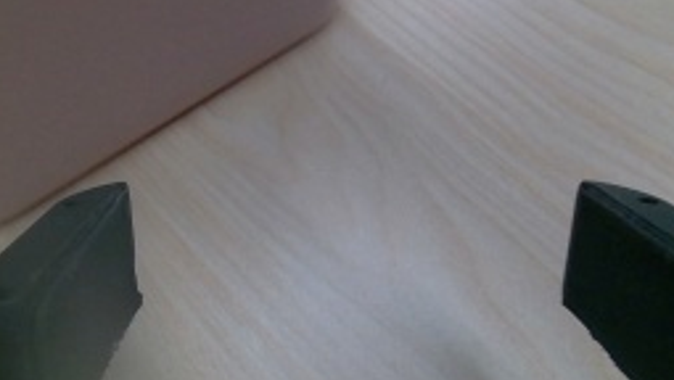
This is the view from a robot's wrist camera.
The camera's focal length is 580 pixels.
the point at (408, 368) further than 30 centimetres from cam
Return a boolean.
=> False
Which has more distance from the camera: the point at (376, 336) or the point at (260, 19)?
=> The point at (260, 19)
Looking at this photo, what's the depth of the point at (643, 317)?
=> 8.1 centimetres
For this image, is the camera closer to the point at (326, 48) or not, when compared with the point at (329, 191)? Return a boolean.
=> False
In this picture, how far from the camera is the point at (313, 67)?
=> 18.5 centimetres
